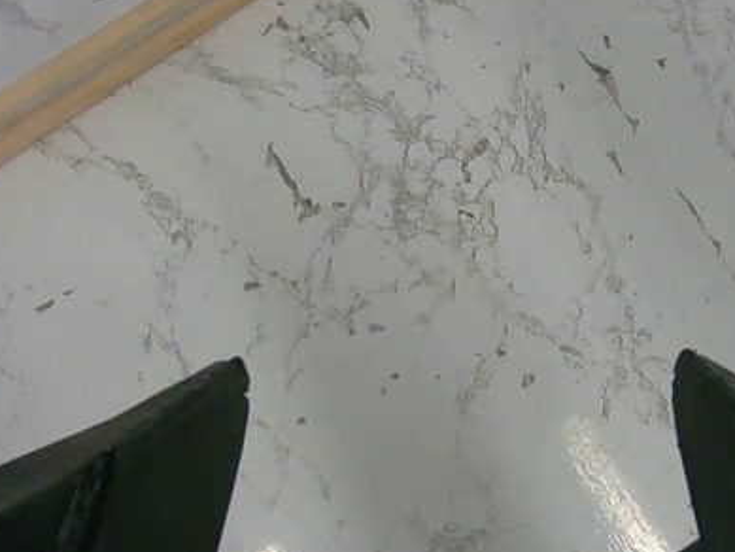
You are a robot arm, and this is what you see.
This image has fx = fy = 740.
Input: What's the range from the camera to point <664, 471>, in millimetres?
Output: About 454 millimetres
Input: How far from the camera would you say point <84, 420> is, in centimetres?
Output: About 47 centimetres
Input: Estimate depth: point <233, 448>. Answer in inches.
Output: About 6 inches
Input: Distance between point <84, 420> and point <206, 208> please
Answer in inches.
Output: About 6 inches
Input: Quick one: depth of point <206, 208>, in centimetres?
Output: About 51 centimetres
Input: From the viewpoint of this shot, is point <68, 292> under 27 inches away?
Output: Yep
